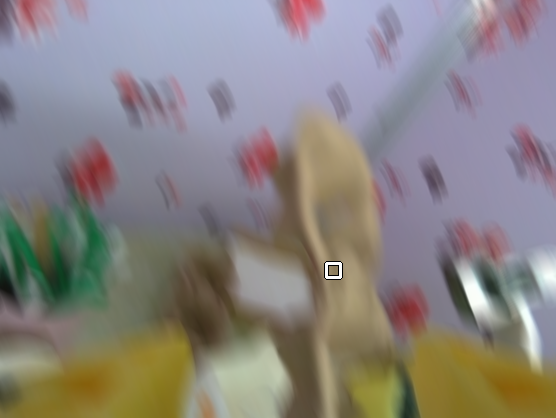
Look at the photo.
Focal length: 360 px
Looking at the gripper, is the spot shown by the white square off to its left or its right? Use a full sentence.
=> Relative to the end effector, the spot shown by the white square falls on the right.
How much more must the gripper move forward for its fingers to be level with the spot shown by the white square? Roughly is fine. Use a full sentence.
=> The remaining forward travel before the fingers are even with the spot shown by the white square is 0.10 m.
